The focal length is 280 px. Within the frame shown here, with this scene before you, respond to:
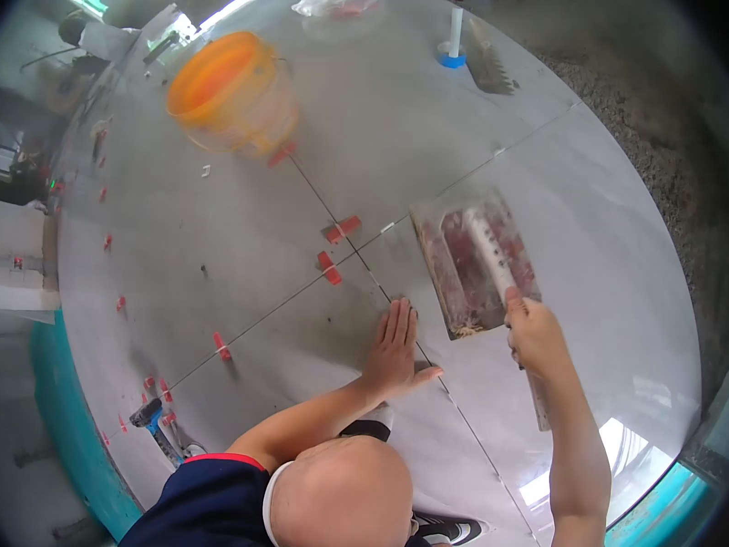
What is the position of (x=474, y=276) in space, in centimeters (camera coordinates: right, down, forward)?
(15.5, 0.3, 37.5)

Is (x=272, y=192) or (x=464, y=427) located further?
(x=272, y=192)

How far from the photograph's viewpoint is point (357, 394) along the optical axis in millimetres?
409

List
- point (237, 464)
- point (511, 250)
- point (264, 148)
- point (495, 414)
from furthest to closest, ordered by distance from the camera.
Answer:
point (264, 148), point (495, 414), point (511, 250), point (237, 464)

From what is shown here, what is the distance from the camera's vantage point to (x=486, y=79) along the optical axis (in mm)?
515

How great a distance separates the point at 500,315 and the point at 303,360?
1.257 feet

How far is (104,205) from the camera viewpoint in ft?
2.46

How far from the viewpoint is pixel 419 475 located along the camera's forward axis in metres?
0.48

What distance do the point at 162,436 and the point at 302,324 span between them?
516 millimetres

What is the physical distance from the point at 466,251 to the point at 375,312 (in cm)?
22.5

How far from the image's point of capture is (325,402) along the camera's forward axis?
373mm

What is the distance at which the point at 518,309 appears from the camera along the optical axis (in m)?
0.30

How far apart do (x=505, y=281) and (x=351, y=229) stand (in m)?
0.32

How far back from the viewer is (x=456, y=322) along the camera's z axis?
1.263 feet

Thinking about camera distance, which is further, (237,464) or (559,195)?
(559,195)

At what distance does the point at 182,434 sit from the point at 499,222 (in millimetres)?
920

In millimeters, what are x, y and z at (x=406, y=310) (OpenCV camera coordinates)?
(77, 69, 513)

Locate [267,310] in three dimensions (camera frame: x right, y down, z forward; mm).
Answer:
(-207, 79, 570)

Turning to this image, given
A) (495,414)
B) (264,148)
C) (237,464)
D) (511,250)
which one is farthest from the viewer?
(264,148)

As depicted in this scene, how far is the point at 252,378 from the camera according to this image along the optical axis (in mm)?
559

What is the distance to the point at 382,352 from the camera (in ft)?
1.60

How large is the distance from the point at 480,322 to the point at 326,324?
0.30 metres

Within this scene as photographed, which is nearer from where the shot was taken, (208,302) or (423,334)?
(423,334)
